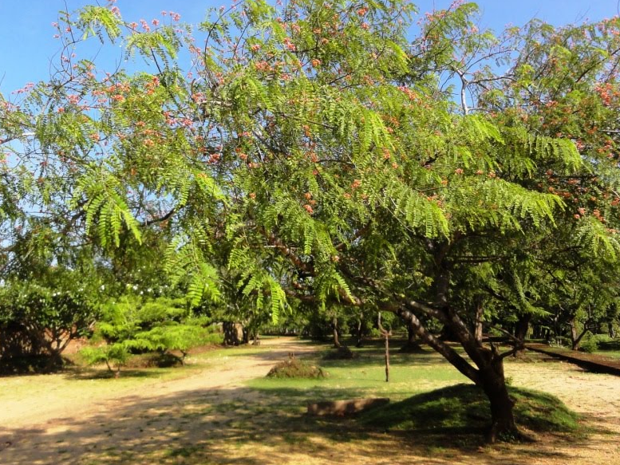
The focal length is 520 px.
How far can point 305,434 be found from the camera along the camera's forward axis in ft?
34.1

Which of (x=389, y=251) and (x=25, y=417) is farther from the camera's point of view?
(x=25, y=417)

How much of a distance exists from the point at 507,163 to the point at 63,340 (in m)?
24.2

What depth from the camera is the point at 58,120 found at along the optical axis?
495 centimetres

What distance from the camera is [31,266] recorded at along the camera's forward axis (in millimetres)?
6220

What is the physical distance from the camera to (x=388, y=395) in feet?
50.8

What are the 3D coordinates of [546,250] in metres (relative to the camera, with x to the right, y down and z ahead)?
(3.65, 0.28, 8.12)

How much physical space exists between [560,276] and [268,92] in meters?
6.67

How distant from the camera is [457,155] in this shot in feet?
19.2

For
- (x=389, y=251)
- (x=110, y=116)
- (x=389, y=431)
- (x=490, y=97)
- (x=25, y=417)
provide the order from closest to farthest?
(x=110, y=116), (x=389, y=251), (x=490, y=97), (x=389, y=431), (x=25, y=417)

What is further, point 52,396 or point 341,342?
point 341,342

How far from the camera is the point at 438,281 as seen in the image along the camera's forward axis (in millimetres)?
8923

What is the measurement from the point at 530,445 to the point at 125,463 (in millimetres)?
6676

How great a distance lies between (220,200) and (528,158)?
426 centimetres

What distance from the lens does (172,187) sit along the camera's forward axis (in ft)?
13.5

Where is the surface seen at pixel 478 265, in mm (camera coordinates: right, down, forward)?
(2949, 585, 9224)

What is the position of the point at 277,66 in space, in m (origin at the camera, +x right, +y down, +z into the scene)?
(-0.33, -1.67, 5.23)

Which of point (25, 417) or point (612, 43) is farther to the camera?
point (25, 417)

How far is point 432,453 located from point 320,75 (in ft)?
20.3

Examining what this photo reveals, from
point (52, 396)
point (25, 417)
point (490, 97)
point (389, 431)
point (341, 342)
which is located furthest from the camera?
point (341, 342)

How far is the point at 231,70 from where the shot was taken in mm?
5339

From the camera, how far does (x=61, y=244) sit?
610cm

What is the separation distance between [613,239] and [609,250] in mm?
287
